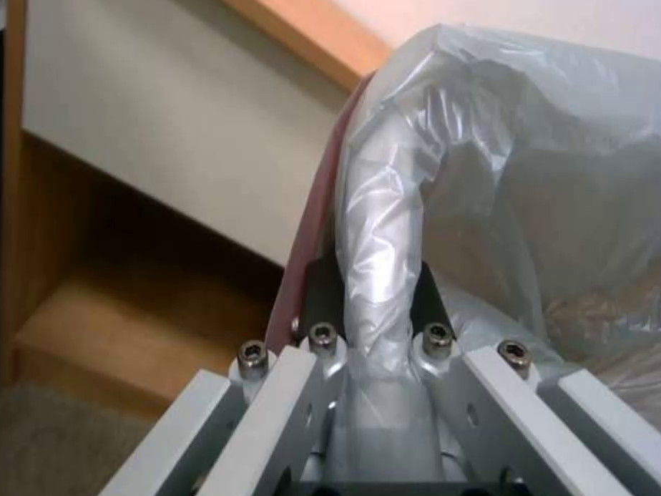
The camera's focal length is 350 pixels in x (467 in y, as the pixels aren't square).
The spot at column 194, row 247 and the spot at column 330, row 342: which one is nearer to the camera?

spot at column 330, row 342

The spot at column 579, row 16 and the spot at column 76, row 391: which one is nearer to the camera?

spot at column 76, row 391

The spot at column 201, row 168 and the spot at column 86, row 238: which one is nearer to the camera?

spot at column 201, row 168

